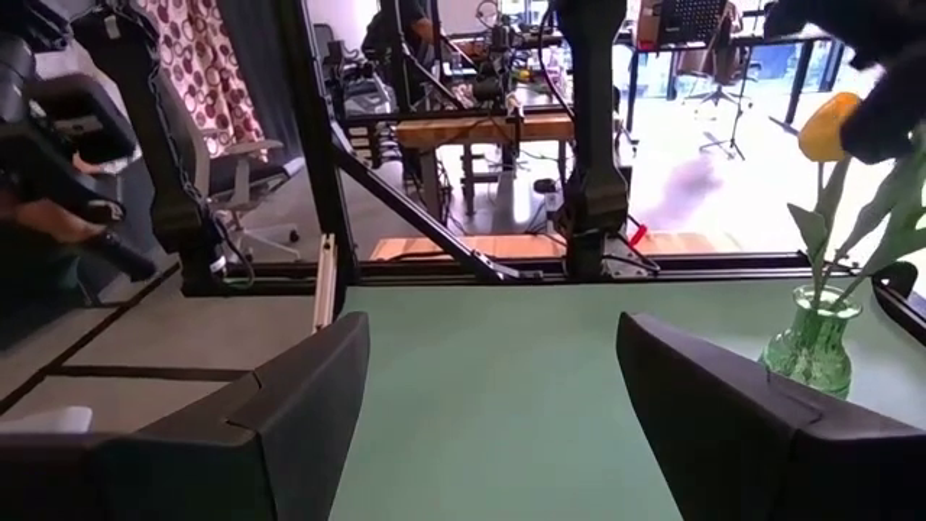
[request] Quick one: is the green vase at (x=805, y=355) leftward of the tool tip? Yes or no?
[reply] No.
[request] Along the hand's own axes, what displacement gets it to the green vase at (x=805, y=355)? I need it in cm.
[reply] Right 30 cm, then down 18 cm, then forward 27 cm.
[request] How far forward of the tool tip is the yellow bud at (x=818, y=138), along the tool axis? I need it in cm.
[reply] 22 cm.
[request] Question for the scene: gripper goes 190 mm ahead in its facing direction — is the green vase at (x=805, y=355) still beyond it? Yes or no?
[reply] Yes.
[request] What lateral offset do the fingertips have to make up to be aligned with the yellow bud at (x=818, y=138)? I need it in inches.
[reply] Right 9 in.
